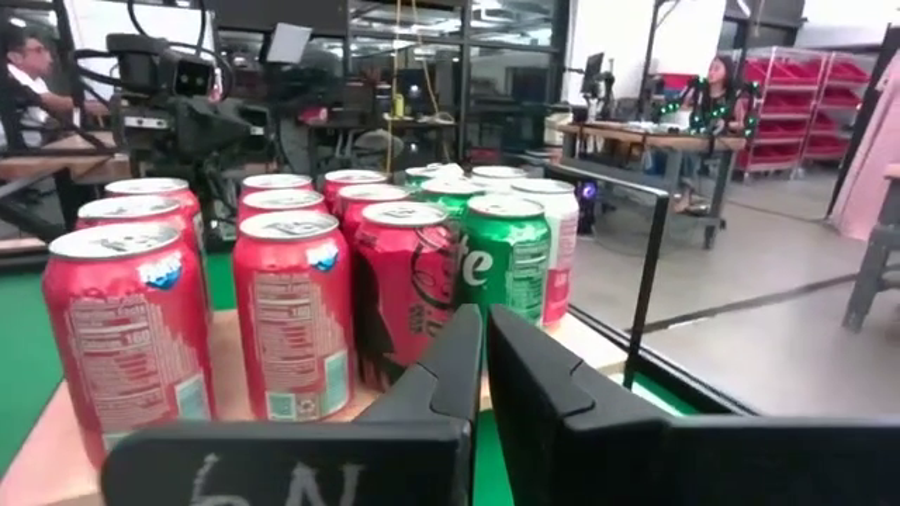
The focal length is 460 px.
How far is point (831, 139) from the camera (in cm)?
479.2
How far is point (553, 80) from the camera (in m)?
4.64
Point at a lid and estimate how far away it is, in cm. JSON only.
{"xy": [123, 239], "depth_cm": 21.5}
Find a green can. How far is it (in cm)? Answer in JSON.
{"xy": [504, 241], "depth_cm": 29.0}
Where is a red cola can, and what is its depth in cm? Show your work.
Position in the image: (291, 260)
Edge pixels: (239, 319), (350, 313)
Apparent span = sqrt((350 - 239)^2 + (319 - 313)^2) = 111 px
Actual span ≈ 6.1 cm
Distance from the camera = focal length * actual span / apparent span = 460 * 6.1 / 111 = 25.3 cm
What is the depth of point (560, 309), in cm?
37.0
